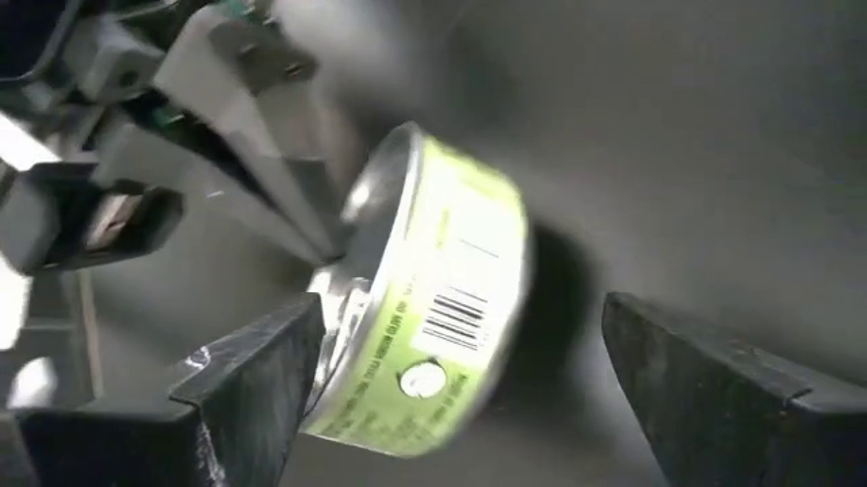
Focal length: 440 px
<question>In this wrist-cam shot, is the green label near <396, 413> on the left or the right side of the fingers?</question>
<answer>Left</answer>
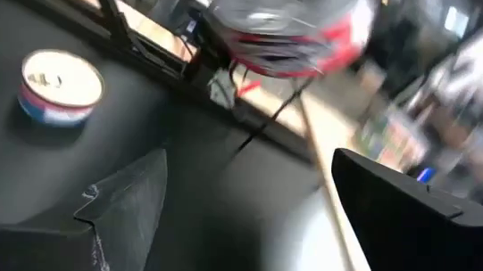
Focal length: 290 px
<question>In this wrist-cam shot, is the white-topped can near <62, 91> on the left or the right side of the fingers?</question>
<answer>Left</answer>
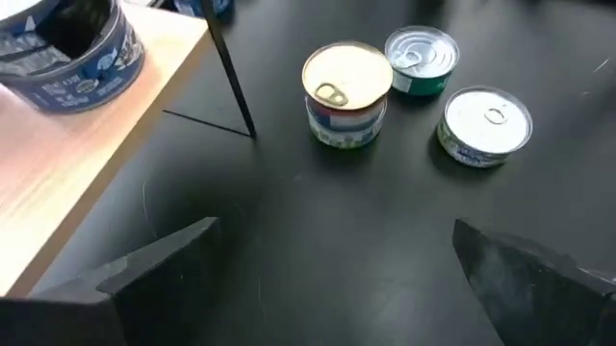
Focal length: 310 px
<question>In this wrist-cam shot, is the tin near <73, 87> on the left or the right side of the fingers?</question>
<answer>Left</answer>
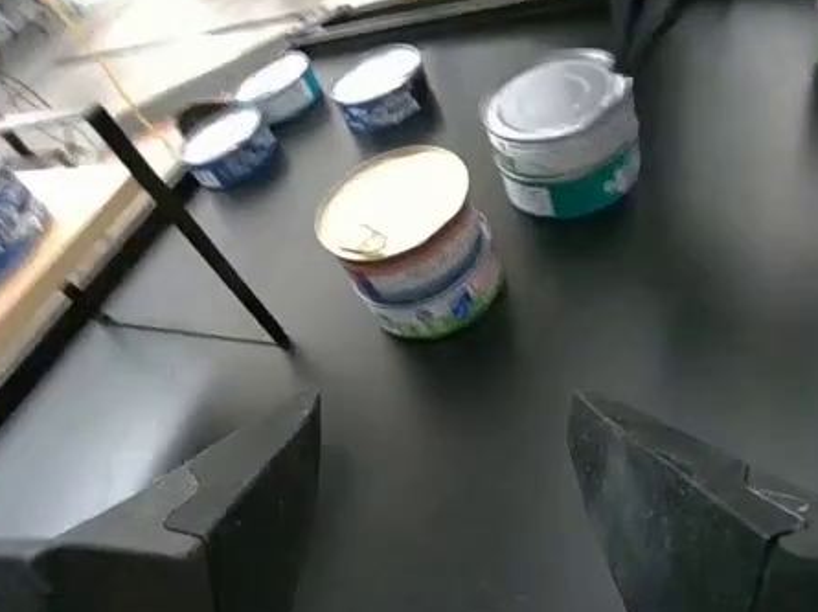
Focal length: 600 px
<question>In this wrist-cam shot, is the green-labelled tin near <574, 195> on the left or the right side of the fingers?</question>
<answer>Right</answer>
